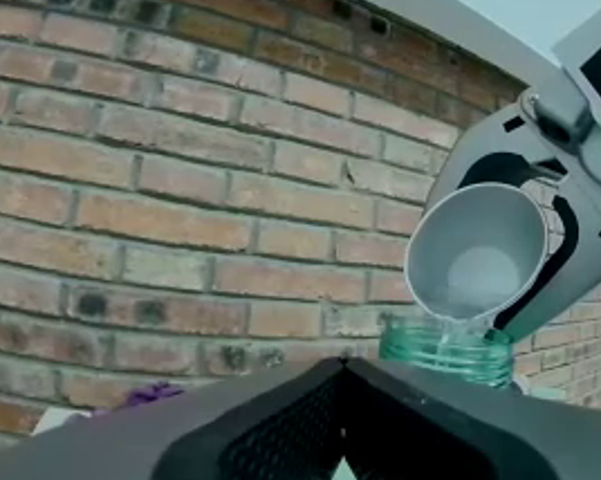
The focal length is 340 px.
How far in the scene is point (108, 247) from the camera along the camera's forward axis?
1.364 ft

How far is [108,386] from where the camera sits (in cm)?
42.0

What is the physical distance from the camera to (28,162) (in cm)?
37.7

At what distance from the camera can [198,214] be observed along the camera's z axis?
1.479 ft

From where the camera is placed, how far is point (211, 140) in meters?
0.452

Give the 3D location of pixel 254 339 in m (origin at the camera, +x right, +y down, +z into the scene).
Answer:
(-0.066, 0.142, 0.481)

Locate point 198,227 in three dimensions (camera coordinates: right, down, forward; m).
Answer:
(-0.136, -0.015, 0.451)

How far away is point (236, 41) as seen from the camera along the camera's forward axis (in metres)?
0.455

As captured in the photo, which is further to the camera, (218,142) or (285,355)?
(285,355)

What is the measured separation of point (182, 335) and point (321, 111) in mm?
384

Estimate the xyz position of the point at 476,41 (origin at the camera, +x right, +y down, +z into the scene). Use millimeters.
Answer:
(320, -361, 507)

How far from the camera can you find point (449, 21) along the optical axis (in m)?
0.468

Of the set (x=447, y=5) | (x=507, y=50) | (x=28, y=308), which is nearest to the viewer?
(x=28, y=308)

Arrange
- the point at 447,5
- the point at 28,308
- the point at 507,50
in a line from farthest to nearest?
1. the point at 507,50
2. the point at 447,5
3. the point at 28,308

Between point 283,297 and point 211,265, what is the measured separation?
0.111 metres

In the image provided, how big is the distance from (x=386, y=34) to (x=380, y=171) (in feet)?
0.863

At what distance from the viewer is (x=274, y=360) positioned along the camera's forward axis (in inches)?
19.40

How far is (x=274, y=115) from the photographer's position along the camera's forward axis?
18.85 inches

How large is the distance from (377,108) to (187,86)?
307 mm

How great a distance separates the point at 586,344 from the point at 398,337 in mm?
1058

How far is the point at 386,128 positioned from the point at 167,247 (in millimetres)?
393

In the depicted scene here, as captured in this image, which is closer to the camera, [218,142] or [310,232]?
[218,142]
